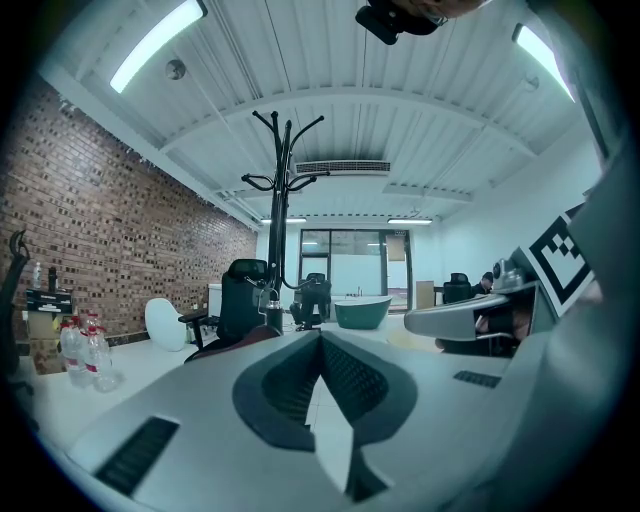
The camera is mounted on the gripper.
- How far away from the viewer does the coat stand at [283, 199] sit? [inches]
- About 31.8 inches.
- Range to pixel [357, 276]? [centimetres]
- About 808.2 centimetres.
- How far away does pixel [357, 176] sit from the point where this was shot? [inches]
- About 154.6 inches.
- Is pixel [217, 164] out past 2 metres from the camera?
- Yes.
